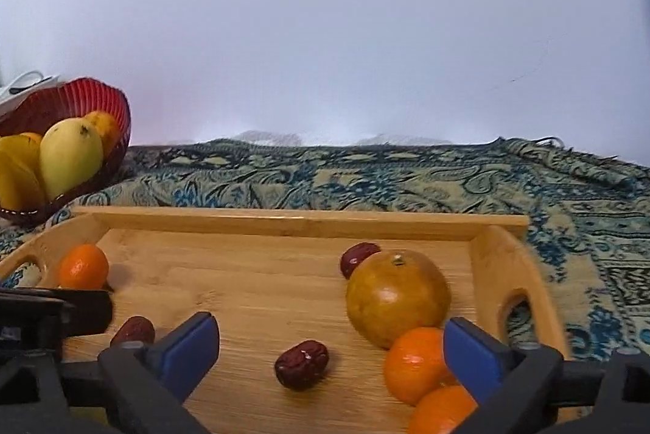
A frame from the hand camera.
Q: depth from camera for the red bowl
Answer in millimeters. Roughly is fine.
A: approx. 529 mm
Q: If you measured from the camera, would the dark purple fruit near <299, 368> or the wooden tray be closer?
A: the dark purple fruit
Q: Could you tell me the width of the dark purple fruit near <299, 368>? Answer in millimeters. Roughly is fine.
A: approx. 28 mm
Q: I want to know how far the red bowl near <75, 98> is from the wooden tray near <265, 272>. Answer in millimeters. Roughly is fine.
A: approx. 422 mm
